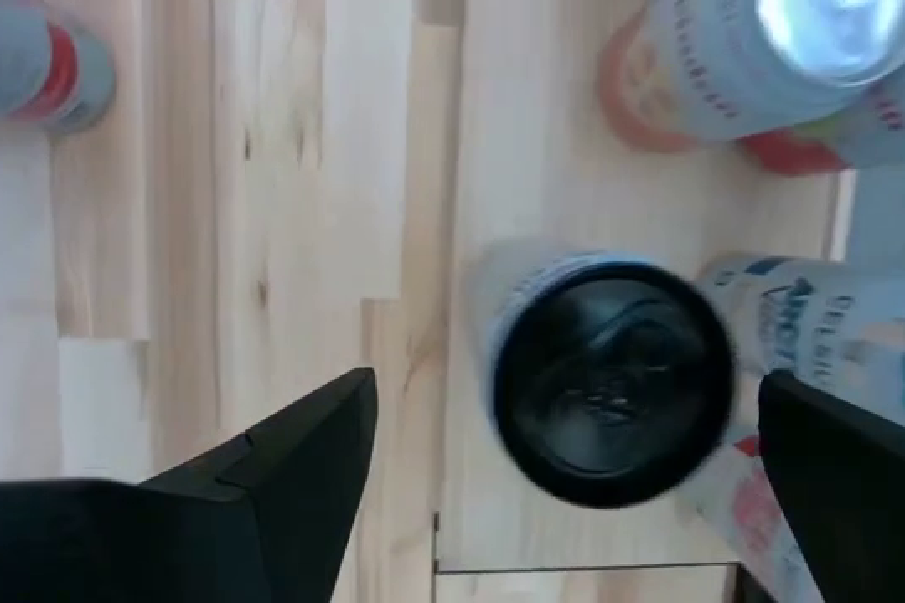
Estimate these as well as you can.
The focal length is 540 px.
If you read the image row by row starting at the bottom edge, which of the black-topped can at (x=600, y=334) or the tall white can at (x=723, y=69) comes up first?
The black-topped can.

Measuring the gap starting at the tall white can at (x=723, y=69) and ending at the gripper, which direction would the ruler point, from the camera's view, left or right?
Left.

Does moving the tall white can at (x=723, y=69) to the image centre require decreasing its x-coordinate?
Yes.

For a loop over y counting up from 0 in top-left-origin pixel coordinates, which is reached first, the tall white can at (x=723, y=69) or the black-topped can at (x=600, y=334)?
The tall white can.

